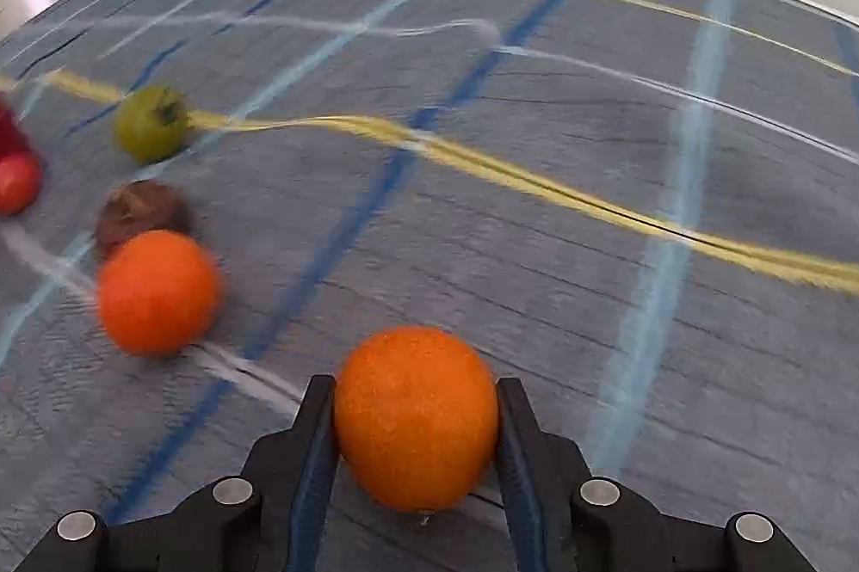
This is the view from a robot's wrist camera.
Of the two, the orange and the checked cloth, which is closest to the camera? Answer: Going with the orange.
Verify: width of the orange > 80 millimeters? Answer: No.
